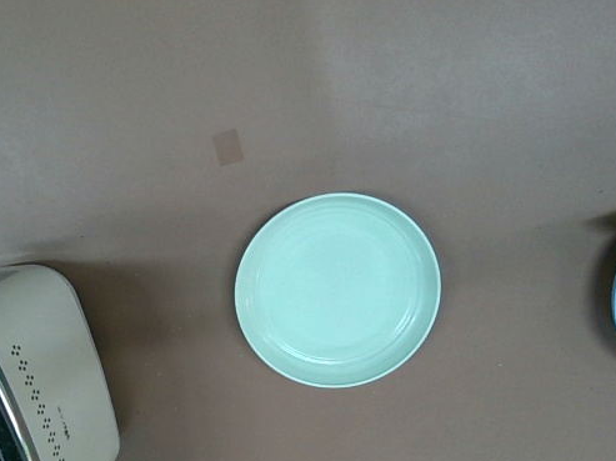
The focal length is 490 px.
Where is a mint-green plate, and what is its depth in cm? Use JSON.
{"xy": [339, 279], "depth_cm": 48.5}
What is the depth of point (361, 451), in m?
0.555
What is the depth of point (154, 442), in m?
0.566
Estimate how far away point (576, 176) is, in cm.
45.0
